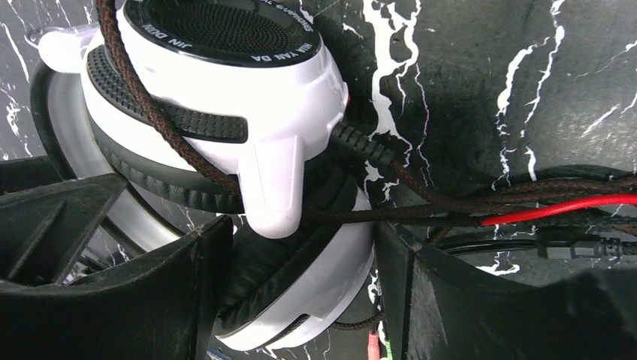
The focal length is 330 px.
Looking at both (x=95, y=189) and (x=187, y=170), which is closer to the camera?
(x=187, y=170)

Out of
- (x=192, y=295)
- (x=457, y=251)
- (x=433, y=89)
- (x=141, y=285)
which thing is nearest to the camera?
(x=141, y=285)

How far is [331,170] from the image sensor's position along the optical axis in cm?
13.5

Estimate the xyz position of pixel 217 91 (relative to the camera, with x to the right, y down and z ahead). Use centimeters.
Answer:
(-3.2, -2.9, 10.4)

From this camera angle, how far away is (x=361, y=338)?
25.3 cm

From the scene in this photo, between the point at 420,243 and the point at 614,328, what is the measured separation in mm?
71

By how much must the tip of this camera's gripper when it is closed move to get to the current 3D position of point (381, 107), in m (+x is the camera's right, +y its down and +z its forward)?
(0.038, -0.055, 0.010)

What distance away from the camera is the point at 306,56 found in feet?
0.389

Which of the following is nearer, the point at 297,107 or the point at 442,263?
the point at 442,263

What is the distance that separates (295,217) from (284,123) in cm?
3.2

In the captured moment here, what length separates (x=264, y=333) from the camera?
0.380ft

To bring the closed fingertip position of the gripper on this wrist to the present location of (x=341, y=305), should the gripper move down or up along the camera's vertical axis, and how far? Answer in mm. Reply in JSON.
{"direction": "down", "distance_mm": 34}

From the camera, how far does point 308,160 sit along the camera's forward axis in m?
0.122

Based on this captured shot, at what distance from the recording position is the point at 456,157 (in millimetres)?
153

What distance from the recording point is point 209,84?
0.103 m

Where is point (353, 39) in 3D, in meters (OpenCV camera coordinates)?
(0.016, -0.067, 0.150)

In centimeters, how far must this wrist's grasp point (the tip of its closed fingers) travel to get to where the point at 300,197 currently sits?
4.4

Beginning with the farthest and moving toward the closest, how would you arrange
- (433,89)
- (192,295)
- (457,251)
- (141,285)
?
1. (457,251)
2. (433,89)
3. (192,295)
4. (141,285)

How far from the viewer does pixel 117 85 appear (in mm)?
103

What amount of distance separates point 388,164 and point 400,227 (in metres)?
0.026

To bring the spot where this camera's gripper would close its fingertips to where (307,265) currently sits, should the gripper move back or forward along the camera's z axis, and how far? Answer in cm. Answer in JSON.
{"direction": "back", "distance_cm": 3.2}

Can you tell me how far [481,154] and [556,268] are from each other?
6.8 cm

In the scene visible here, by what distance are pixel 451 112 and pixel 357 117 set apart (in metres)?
0.045

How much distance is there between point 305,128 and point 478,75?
76 mm

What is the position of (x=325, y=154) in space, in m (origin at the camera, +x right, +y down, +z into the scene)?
(0.003, -0.011, 0.128)

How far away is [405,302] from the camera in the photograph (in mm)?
97

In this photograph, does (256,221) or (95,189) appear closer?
(256,221)
